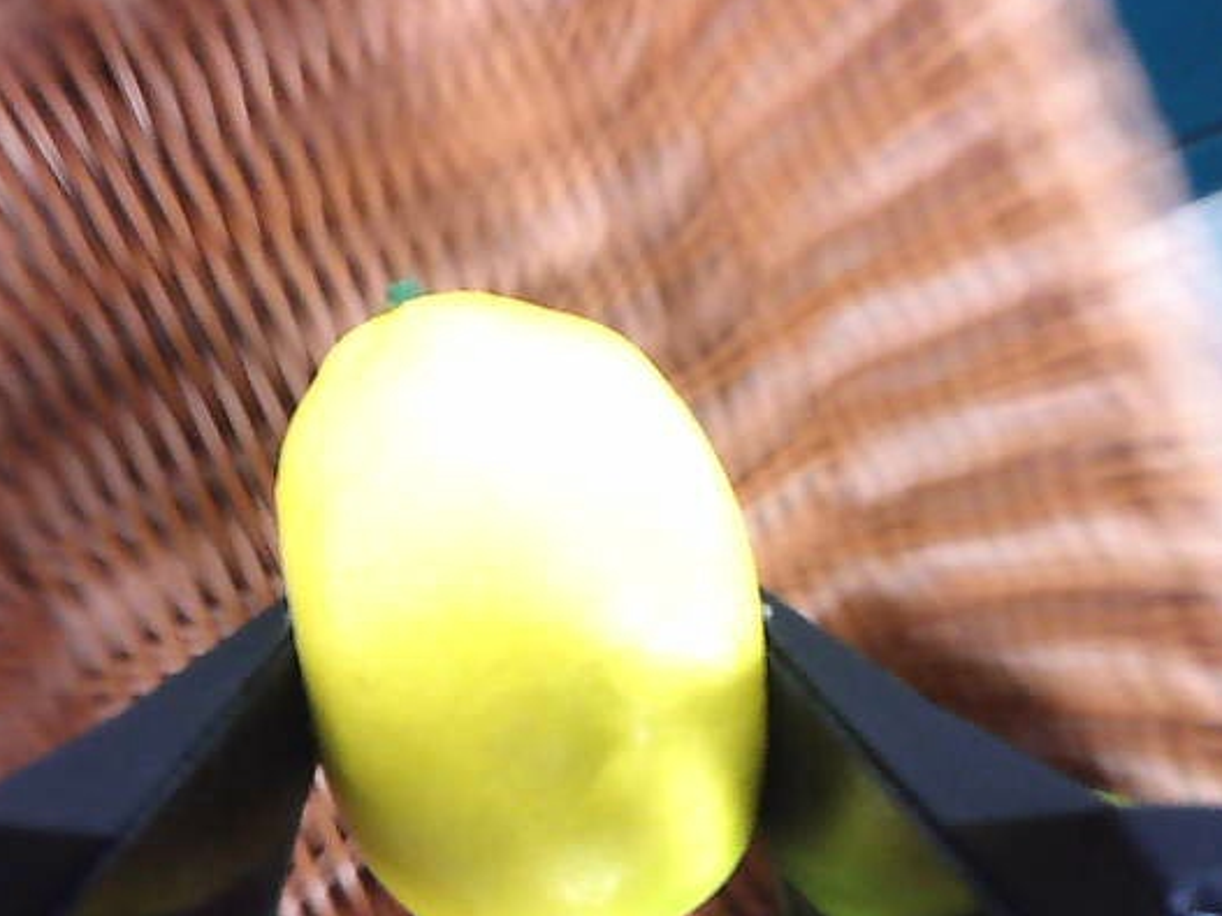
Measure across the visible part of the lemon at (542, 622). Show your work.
True size ≈ 4.7 cm
Endpoints: (302, 667), (758, 582)
Apparent size = √((758 - 302)² + (667 - 582)²) = 464 px
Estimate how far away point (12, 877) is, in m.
0.07
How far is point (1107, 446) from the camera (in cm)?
14.7
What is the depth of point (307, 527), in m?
0.10
